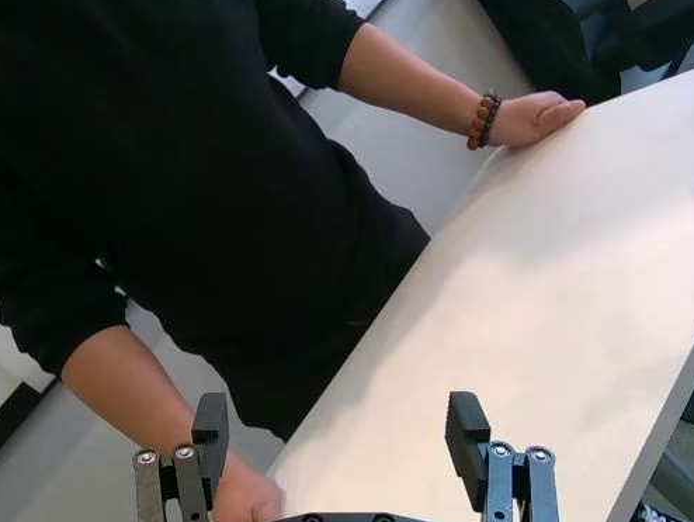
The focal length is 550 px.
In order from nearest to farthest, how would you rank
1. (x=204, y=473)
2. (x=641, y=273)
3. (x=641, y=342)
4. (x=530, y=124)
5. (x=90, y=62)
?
1. (x=204, y=473)
2. (x=641, y=342)
3. (x=641, y=273)
4. (x=90, y=62)
5. (x=530, y=124)

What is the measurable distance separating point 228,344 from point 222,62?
1.163ft

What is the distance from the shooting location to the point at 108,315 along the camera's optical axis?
0.590 metres

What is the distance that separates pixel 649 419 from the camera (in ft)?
1.048

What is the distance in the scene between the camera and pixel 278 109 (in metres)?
0.662

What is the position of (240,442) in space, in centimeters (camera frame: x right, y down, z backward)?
(-26.2, 44.6, -133.3)

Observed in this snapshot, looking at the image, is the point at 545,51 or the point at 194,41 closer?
the point at 194,41

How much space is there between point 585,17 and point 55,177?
4.894 feet

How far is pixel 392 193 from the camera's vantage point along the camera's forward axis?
5.236ft

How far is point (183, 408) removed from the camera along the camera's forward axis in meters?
0.575

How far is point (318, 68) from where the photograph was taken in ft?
2.445

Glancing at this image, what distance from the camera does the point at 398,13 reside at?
1.640 m

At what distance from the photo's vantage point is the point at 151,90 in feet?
1.805

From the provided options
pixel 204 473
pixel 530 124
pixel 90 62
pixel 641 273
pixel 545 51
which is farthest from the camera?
pixel 545 51

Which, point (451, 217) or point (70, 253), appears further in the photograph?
point (451, 217)

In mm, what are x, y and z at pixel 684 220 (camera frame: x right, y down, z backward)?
(243, -29, -417)

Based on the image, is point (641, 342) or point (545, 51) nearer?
point (641, 342)

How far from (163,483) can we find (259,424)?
70.4 centimetres

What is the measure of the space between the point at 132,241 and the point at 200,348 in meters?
0.215

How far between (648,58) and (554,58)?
251 millimetres

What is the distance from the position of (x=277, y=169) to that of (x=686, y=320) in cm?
43.1

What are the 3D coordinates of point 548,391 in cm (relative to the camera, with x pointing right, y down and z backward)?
(13.9, 9.1, -39.1)

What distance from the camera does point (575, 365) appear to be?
1.288 feet
